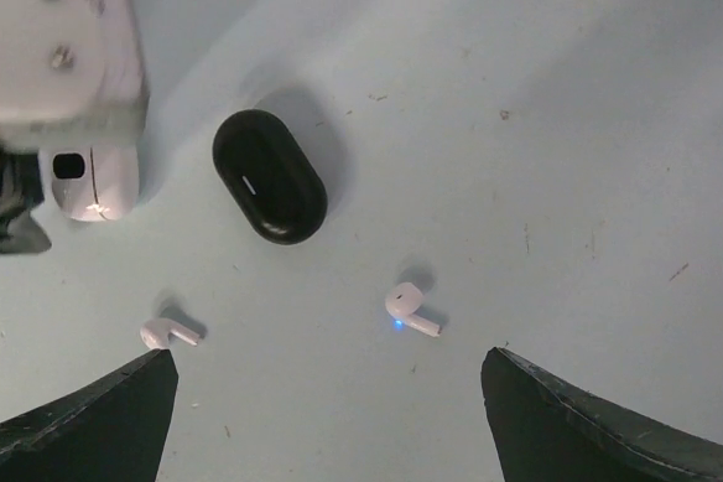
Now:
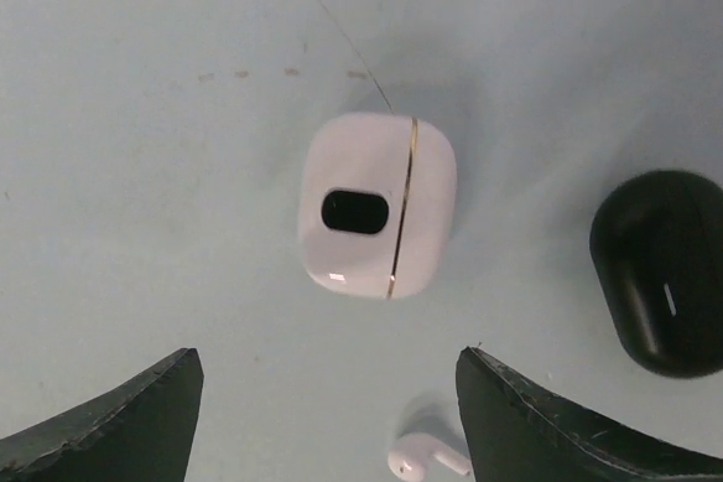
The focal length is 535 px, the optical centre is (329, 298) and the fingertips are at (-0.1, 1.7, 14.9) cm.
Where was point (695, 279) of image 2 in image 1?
[261, 169]
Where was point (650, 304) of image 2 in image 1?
[246, 191]
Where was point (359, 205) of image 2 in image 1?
[70, 161]
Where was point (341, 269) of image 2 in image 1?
[74, 205]
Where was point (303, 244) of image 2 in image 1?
[52, 193]
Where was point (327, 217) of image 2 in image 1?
[56, 172]
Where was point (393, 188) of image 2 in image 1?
[83, 148]
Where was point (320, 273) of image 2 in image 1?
[67, 211]
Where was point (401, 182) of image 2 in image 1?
[89, 145]
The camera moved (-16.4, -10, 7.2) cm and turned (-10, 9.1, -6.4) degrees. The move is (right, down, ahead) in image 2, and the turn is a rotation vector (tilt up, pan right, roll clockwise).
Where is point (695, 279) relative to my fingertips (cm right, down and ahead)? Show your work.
Match in image 1: (261, 169)
Lens distortion: small
Without the rotation = (261, 169) rotated by (10, -9.1, 6.4) degrees = (187, 46)
Shift in x = 187 - 695 = -508 px
Pixels from centre = 187 - 329 = -142 px
Depth = (focal length · move right - pixels from centre · move ahead) / shift = (535 · (-16.4) - (-142) · 7.2) / (-508) = (-8774 - (-1022.4)) / (-508) = -7751.6 / (-508) = 15.3 cm
Right of the camera = (x - centre x) · depth / focal length = (695 - 329) · 15.3 / 535 = 10.5 cm
Down from the camera = (y - centre y) · depth / focal length = (279 - 298) · 15.3 / 535 = -0.5 cm
From the fingertips = (right, down, depth) - fingertips = (10.5, -0.5, 15.3) - (-0.1, 1.7, 14.9) = (10.6, -2.2, 0.4) cm
Would the fingertips close on that exact spot? no
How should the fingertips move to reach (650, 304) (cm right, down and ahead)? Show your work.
Match in image 1: (246, 191)
Lens distortion: small
Without the rotation = (246, 191) rotated by (10, -9.1, 6.4) degrees = (168, 68)
Shift in x = 168 - 650 = -482 px
Pixels from centre = 168 - 329 = -161 px
Depth = (focal length · move right - pixels from centre · move ahead) / shift = (535 · (-16.4) - (-161) · 7.2) / (-482) = (-8774 - (-1159.2)) / (-482) = -7614.8 / (-482) = 15.8 cm
Right of the camera = (x - centre x) · depth / focal length = (650 - 329) · 15.8 / 535 = 9.5 cm
Down from the camera = (y - centre y) · depth / focal length = (304 - 298) · 15.8 / 535 = 0.2 cm
From the fingertips = (right, down, depth) - fingertips = (9.5, 0.2, 15.8) - (-0.1, 1.7, 14.9) = (9.6, -1.5, 0.9) cm
Would the fingertips close on that exact spot? no
